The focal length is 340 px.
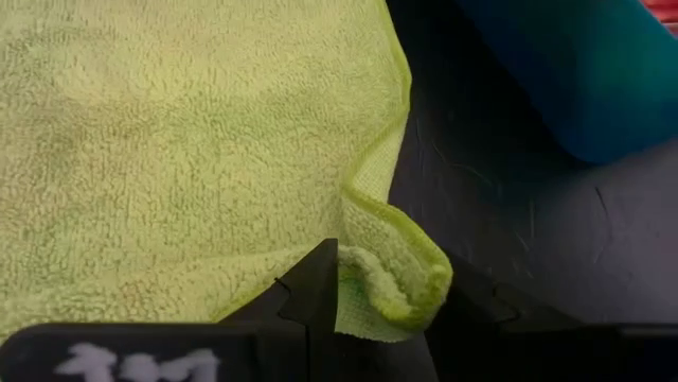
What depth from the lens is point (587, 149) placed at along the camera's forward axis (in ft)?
0.564

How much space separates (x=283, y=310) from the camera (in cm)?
6.1

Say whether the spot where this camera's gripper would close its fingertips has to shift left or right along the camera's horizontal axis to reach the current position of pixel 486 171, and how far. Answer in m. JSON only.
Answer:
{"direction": "right", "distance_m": 0.063}

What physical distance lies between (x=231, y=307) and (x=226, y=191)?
0.047 m

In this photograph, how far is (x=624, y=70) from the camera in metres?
0.140

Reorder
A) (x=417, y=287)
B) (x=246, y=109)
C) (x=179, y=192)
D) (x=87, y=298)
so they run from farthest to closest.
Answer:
(x=246, y=109) > (x=179, y=192) > (x=87, y=298) > (x=417, y=287)

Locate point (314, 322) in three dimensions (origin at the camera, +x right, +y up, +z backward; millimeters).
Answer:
(-5, -24, -62)

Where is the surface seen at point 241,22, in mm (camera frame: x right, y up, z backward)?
(-52, 89, -180)

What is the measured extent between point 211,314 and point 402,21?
0.187 metres

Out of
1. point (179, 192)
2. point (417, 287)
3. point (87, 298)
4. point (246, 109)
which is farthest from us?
point (246, 109)

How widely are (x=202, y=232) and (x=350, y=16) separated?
14.6 cm

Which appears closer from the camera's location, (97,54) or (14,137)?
(14,137)

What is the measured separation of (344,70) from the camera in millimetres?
179

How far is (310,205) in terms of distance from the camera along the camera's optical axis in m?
0.146

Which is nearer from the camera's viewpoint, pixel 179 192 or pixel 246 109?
pixel 179 192

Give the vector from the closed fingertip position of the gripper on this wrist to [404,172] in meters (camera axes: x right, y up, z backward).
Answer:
(0.020, 0.028, -0.052)

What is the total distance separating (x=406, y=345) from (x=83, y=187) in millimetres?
138

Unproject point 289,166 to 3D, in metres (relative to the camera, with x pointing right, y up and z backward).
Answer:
(-0.022, 0.012, -0.152)

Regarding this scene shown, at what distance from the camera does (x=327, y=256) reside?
0.290 ft

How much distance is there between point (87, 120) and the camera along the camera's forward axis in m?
0.143

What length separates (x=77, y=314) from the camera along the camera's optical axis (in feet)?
0.372

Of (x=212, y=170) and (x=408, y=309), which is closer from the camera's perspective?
(x=408, y=309)

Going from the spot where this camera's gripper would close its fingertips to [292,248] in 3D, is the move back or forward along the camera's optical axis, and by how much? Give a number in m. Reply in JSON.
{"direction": "forward", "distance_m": 0.027}

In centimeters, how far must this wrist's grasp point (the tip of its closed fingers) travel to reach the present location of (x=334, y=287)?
2.5

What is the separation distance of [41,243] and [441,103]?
18.4 cm

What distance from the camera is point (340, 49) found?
185 mm

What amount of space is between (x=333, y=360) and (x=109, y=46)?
0.171 m
